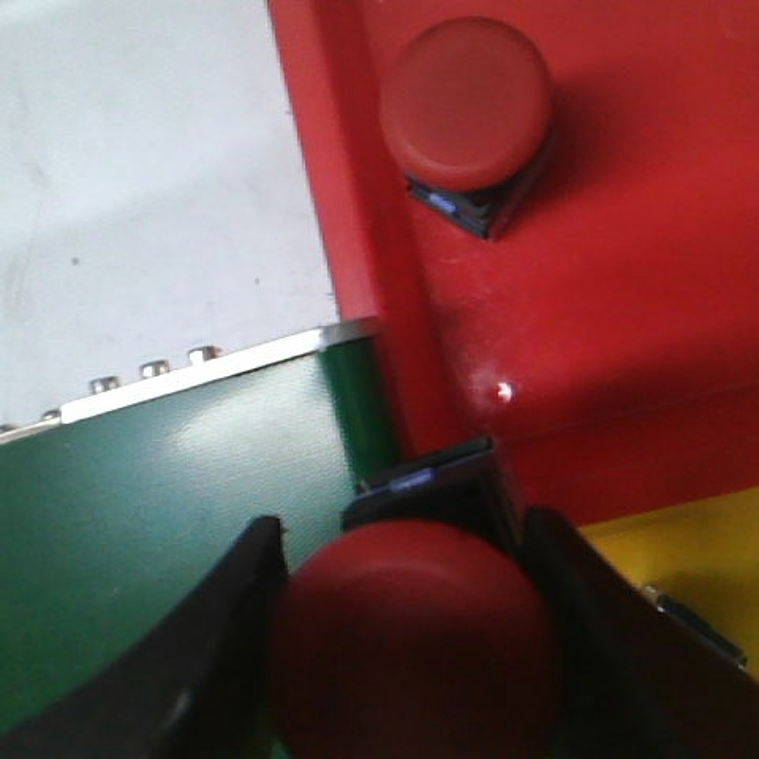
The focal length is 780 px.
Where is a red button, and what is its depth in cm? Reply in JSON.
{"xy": [465, 95], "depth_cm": 17.3}
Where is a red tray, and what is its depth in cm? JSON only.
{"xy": [680, 328], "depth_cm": 23.6}
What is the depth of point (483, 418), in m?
0.245
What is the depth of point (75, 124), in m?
0.274
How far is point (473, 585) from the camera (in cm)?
8.9
